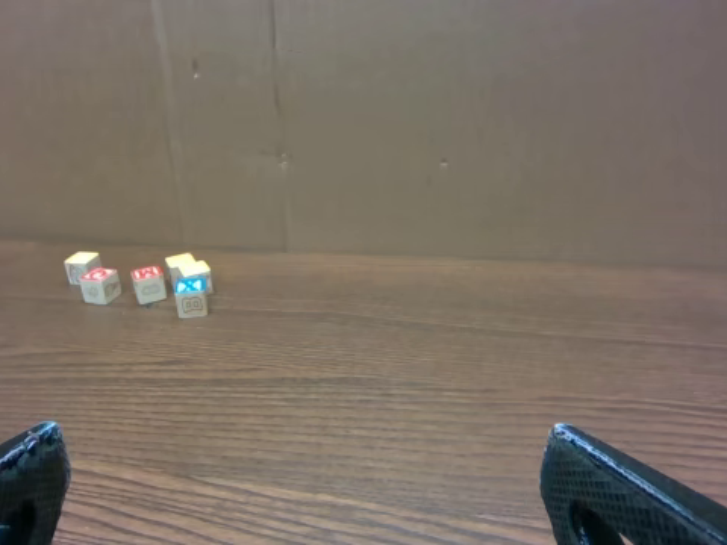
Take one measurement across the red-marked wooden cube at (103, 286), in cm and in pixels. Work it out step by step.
Actual size ≈ 4.1 cm
Endpoints: (81, 286), (120, 286)
Size in the image = 120 - 81 = 39 px
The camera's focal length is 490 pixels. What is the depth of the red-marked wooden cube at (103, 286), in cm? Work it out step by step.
Depth = focal length * actual size / size in the image = 490 * 4.1 / 39 = 51.5 cm
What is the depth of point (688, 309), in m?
0.48
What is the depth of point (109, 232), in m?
0.72
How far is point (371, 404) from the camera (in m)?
0.38
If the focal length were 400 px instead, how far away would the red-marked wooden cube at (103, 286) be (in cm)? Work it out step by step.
Depth = focal length * actual size / size in the image = 400 * 4.1 / 39 = 42.1 cm
